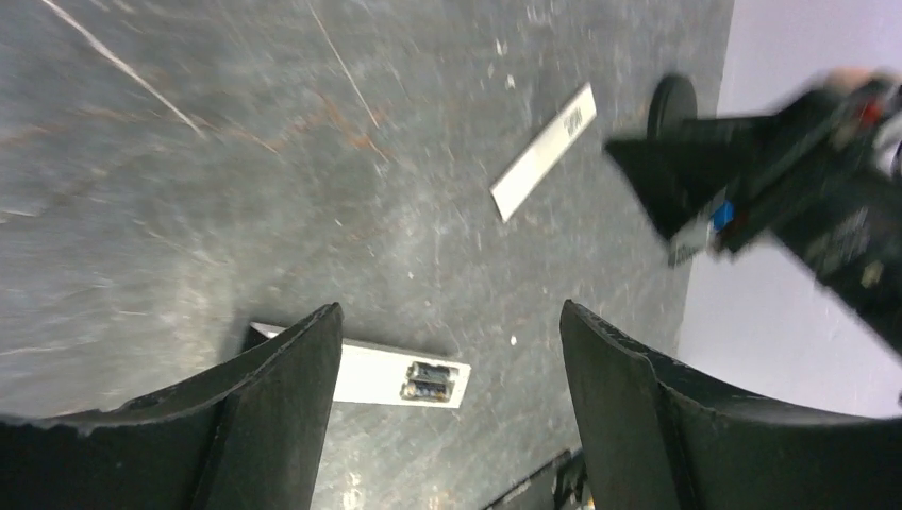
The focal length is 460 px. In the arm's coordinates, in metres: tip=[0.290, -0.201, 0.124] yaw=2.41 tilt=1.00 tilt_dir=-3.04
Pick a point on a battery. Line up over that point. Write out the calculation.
Battery: pixel (433, 392)
Going straight down, the gripper lands at: (286, 263)
Gap right in the image: about 0.081 m
Gap up in the image: about -0.095 m
Image right, in the arm's axes = (cos(yaw), sin(yaw)) = (cos(2.41), sin(2.41)) = (-0.744, 0.668)
Image up, in the arm's axes = (-sin(yaw), cos(yaw)) = (-0.668, -0.744)
Move = gap right * image right + gap up * image up = 0.081 * (-0.744, 0.668) + (-0.095) * (-0.668, -0.744) = (0.003, 0.125) m
Goal = tip + move = (0.290, -0.201) + (0.003, 0.125) = (0.293, -0.076) m
Distance to move = sqrt(0.003^2 + 0.125^2) = 0.125 m
Lined up before the move (within 0.02 m)? 0.125 >= 0.02, so no
